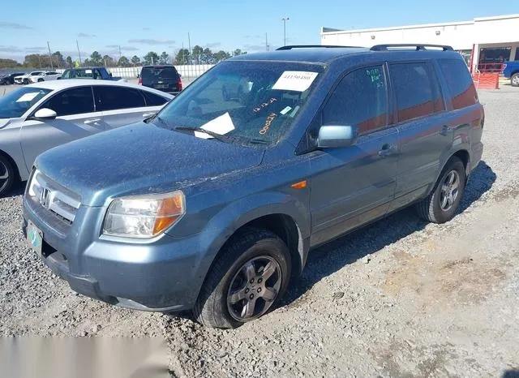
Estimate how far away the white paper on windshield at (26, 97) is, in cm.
641.8
